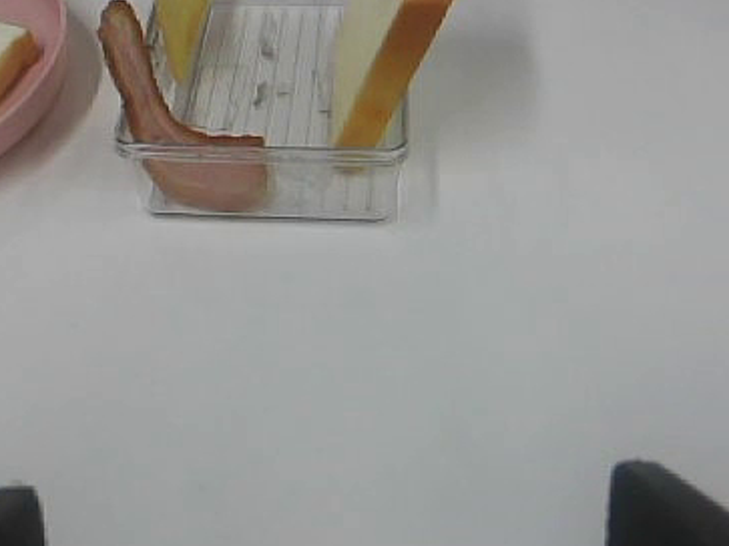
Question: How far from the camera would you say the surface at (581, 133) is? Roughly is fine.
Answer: Somewhere near 20 in.

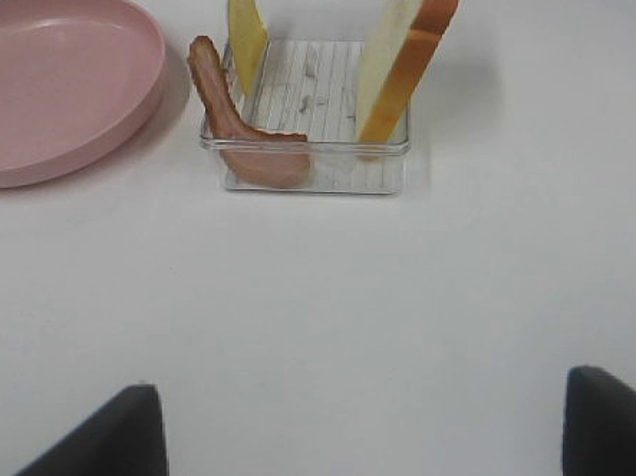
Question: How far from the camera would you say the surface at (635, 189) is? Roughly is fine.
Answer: Somewhere near 18 in.

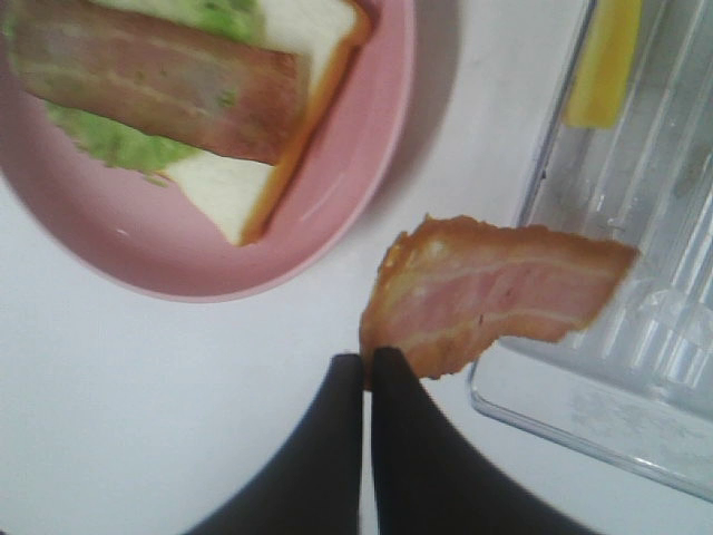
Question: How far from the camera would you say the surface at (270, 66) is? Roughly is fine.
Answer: Somewhere near 8 in.

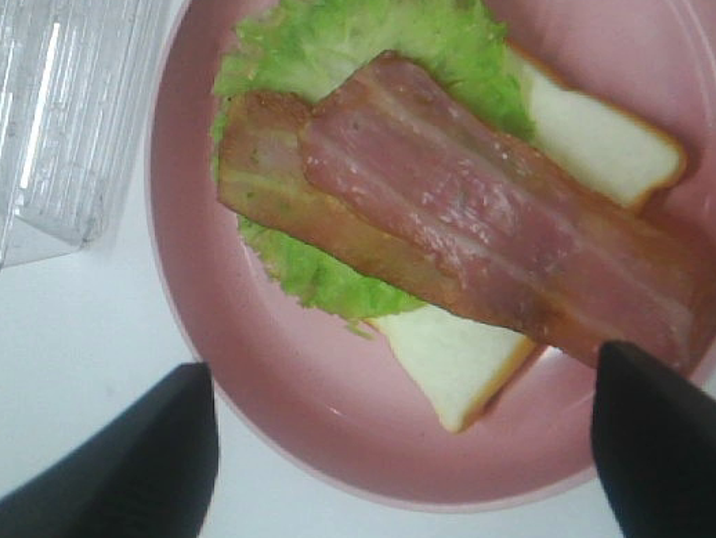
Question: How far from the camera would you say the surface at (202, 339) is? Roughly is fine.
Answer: Somewhere near 10 in.

